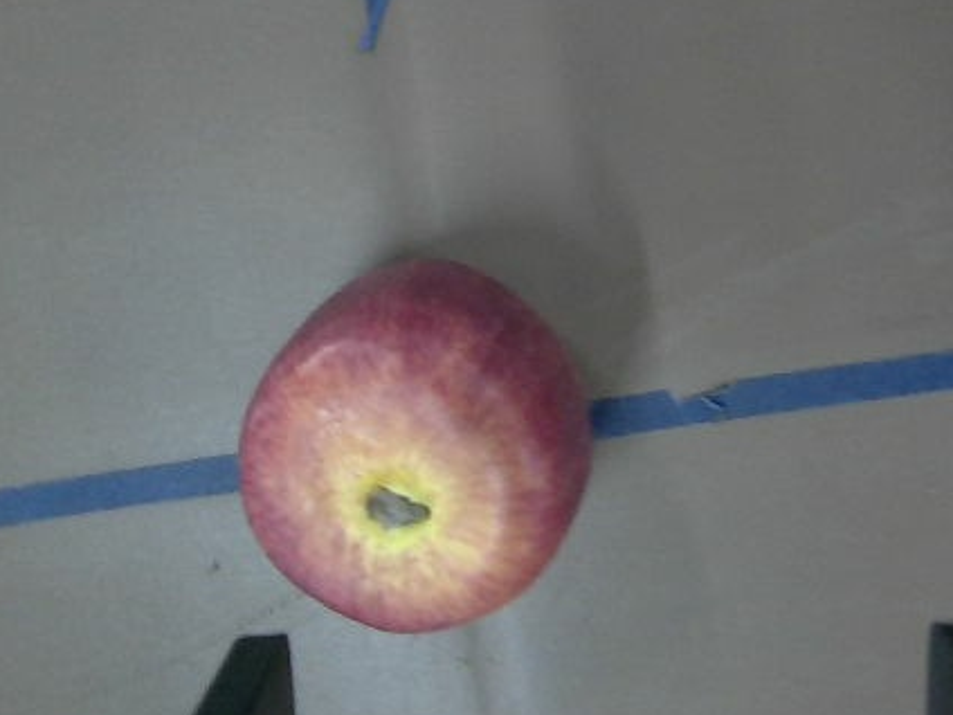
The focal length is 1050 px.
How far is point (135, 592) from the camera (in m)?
0.276
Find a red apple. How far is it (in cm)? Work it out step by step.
Position in the image: (419, 432)
Opposite edges: (310, 595), (528, 305)
Apparent size = sqrt((528 - 310)**2 + (595 - 305)**2) = 363 px
Real size ~ 7.4 cm
Distance = focal length * real size / apparent size = 1050 * 7.4 / 363 = 21.4 cm
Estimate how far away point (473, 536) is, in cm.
20.2
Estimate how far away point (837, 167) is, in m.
0.252
